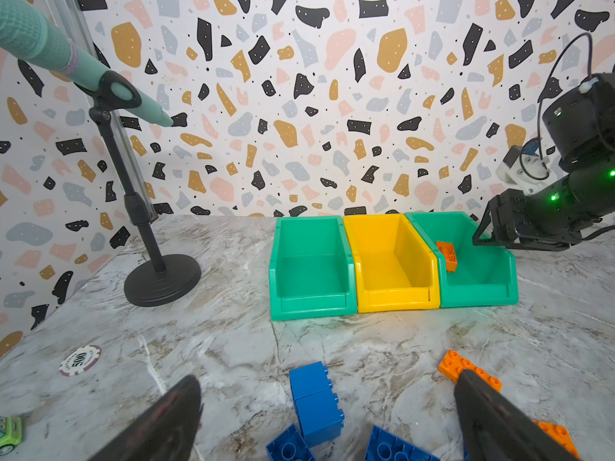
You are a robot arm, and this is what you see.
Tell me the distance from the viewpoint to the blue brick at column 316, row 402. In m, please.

Depth: 0.25 m.

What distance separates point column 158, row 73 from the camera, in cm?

Estimated at 56 cm.

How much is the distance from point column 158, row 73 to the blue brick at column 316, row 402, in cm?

Roughly 63 cm in a straight line.

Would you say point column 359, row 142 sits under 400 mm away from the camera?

no

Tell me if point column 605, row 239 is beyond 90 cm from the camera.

no

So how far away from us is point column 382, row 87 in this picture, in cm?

Its depth is about 53 cm.

